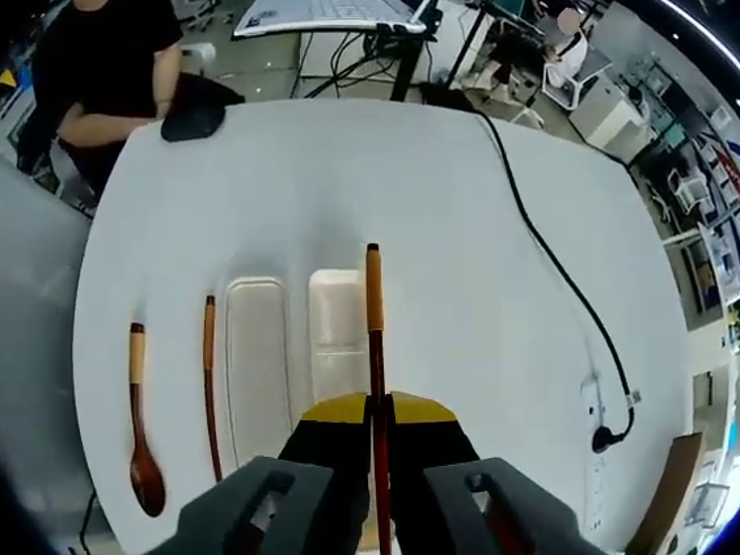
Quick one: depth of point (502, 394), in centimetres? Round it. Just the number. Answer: 23
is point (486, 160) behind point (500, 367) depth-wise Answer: Yes.
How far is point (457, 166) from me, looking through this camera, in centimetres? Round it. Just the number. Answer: 33
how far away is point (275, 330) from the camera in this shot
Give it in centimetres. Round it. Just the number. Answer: 22
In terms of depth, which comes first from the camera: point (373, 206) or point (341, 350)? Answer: point (341, 350)
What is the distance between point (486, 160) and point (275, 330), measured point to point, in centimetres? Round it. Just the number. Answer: 35
